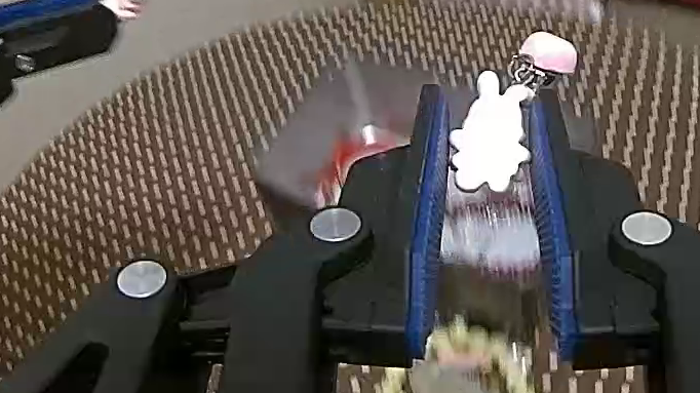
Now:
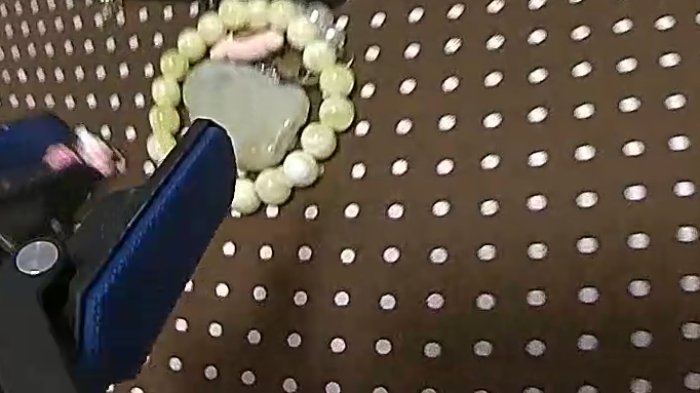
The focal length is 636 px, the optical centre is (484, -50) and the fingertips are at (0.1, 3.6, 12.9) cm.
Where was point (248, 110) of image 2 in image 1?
out of view
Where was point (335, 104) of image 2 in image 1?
out of view
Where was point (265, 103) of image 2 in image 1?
out of view
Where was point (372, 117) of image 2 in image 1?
out of view
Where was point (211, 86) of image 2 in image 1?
[434, 379]
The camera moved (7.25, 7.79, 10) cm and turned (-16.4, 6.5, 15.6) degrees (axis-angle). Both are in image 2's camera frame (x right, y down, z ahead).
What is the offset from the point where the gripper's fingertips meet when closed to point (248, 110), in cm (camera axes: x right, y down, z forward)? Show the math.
Same point in image 1: out of view, so can't triangulate
Estimated depth ≈ 16.7 cm
Right of the camera ≈ -6.7 cm
Down from the camera ≈ 4.5 cm
From the fingertips = (right, down, depth) - fingertips = (-6.7, 4.5, 16.7) - (0.1, 3.6, 12.9) = (-6.8, 0.9, 3.8) cm
Between the fingers? no
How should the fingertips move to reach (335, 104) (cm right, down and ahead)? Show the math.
Same point in image 1: out of view, so can't triangulate
Estimated depth ≈ 16.4 cm
Right of the camera ≈ -4.0 cm
Down from the camera ≈ 4.1 cm
From the fingertips = (right, down, depth) - fingertips = (-4.0, 4.1, 16.4) - (0.1, 3.6, 12.9) = (-4.1, 0.5, 3.5) cm
Between the fingers? no
